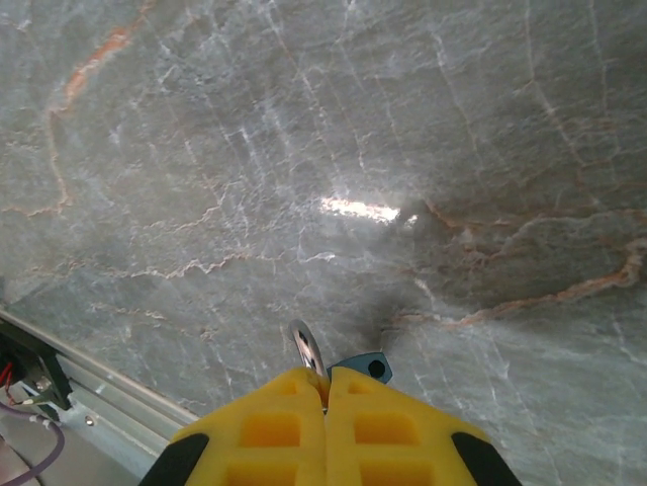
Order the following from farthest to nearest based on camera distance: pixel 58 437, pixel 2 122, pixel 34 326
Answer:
1. pixel 58 437
2. pixel 34 326
3. pixel 2 122

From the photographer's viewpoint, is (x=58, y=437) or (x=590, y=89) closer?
(x=590, y=89)

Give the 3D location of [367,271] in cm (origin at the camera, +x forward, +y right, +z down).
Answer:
(11.7, 1.2, 0.9)

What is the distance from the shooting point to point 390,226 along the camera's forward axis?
0.349 ft

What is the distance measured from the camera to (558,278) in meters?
0.089

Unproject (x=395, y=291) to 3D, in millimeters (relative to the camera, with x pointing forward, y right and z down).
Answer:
(115, 20, 15)

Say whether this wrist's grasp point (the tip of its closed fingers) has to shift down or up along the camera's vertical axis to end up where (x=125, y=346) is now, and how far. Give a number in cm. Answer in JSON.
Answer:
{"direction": "down", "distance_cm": 2.9}

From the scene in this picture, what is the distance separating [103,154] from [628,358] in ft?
0.617

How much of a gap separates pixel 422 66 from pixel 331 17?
25 mm

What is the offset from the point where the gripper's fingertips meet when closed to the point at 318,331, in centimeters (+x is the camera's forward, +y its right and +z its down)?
(4.6, -0.3, -0.3)

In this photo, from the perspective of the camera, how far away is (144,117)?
5.51 inches

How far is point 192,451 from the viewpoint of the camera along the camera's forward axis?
60mm

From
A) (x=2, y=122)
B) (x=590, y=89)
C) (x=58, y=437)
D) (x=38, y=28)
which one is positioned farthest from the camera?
(x=58, y=437)

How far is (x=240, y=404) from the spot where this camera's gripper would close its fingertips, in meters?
0.026

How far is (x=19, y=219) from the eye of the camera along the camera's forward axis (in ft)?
0.781

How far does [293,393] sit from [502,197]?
0.062 m

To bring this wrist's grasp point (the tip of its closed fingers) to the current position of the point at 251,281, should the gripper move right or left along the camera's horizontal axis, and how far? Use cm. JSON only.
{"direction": "left", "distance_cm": 2.9}

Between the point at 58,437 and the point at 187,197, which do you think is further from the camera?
the point at 58,437

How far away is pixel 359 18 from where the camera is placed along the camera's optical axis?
8.8 centimetres

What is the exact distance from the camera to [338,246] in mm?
119

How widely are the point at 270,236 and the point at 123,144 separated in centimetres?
7.3

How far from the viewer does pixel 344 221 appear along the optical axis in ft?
0.374

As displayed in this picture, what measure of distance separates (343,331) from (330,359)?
1.6 centimetres

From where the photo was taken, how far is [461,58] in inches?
3.19

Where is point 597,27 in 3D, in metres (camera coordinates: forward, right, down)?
(0.068, 0.047, -0.037)

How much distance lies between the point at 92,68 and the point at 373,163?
115 mm

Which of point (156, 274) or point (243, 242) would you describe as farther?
point (156, 274)
